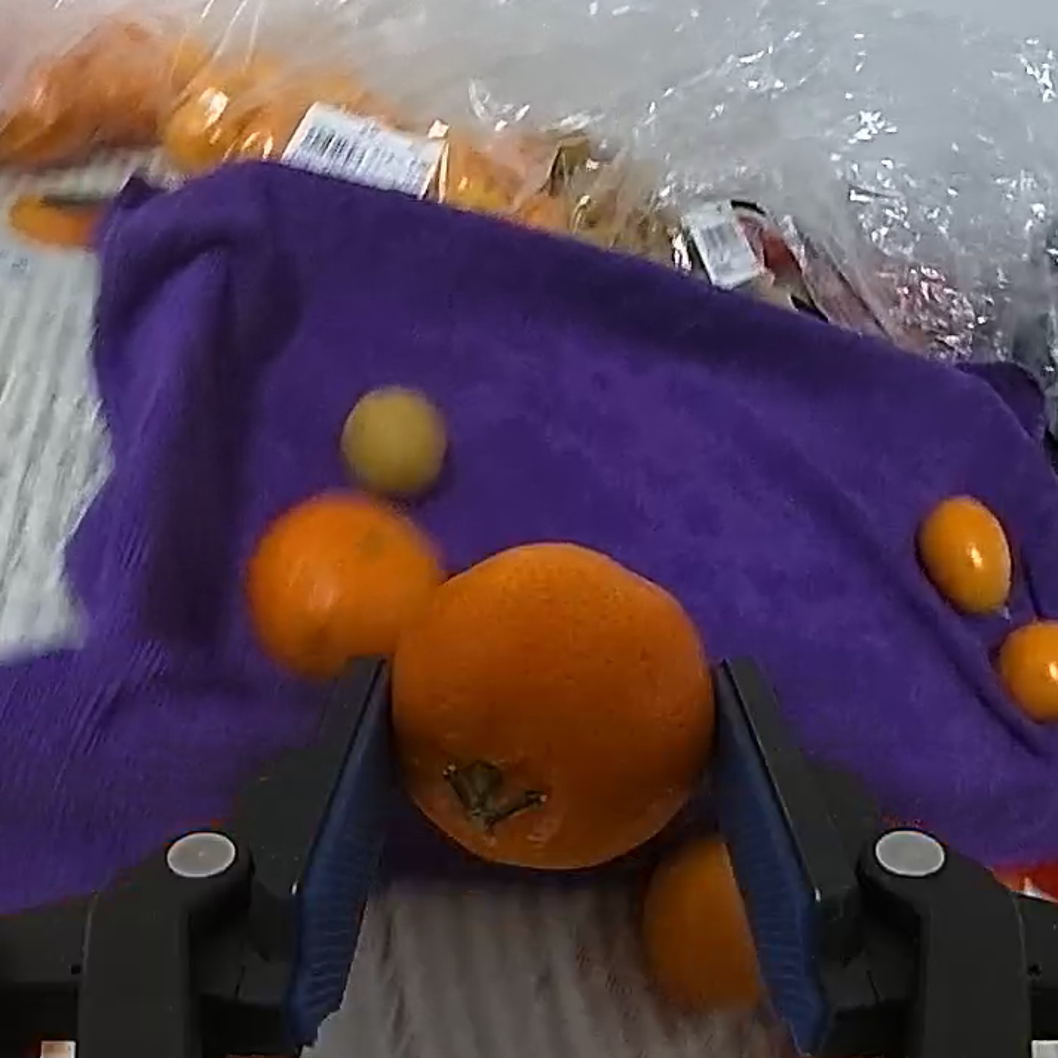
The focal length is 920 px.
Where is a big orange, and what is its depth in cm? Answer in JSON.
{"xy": [554, 704], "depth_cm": 10.2}
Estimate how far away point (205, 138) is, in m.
0.318
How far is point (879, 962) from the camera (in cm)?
6.8
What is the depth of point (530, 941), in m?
0.164
